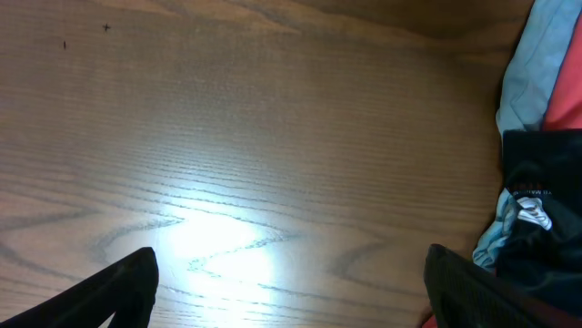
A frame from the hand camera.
State the distance between the gripper fingertips and the fabric at 562,118.
a) 0.302 m
b) 0.167 m
Answer: a) 0.302 m
